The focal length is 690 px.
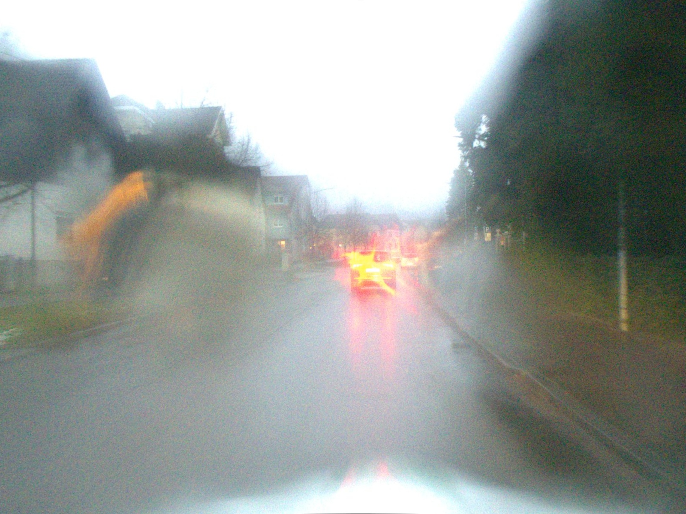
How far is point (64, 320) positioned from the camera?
1405 centimetres

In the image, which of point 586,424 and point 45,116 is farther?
point 45,116

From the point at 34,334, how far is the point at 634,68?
10.6 metres

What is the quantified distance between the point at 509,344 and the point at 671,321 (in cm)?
241

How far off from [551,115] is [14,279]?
23350 mm

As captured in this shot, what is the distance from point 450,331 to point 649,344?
170 inches

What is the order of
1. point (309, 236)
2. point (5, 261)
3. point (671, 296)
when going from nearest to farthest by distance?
point (671, 296) < point (5, 261) < point (309, 236)

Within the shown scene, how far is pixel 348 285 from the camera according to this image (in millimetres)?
26598

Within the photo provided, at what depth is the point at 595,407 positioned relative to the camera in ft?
21.2

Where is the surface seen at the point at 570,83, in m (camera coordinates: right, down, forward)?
(3.24, -2.36, 9.80)

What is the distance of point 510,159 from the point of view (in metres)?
16.9

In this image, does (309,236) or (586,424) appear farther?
(309,236)

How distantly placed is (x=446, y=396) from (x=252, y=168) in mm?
26549

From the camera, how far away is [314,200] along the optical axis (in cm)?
6977

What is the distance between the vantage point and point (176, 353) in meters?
10.2

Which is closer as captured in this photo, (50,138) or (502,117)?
(502,117)

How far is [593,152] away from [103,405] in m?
7.06

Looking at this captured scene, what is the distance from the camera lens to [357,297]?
26.5m

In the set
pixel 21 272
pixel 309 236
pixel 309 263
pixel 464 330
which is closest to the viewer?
pixel 464 330

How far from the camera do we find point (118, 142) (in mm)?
31489

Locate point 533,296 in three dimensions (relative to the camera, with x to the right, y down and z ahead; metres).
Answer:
(5.02, 0.99, 18.18)

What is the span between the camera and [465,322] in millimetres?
14356

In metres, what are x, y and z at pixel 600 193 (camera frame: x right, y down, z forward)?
(5.17, -1.21, 13.81)
